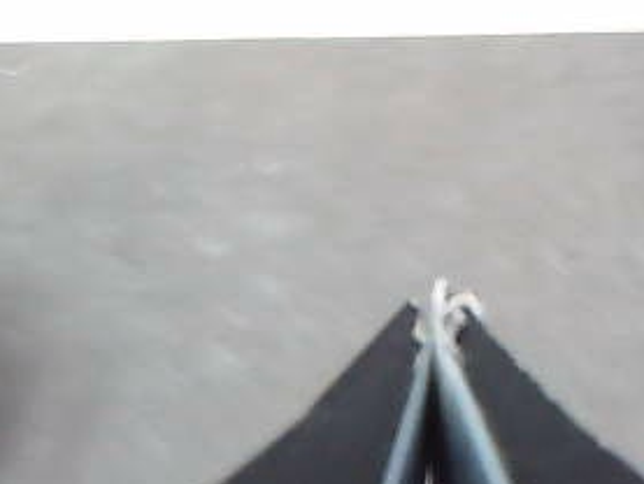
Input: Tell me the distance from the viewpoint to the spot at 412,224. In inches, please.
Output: approx. 21.6 inches
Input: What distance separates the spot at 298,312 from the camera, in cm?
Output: approx. 49.5 centimetres
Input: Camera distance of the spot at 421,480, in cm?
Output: approx. 11.5 centimetres
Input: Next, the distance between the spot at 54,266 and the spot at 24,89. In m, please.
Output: approx. 0.228 metres
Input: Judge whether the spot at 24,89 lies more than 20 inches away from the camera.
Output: yes
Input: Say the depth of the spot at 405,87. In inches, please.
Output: approx. 27.0 inches
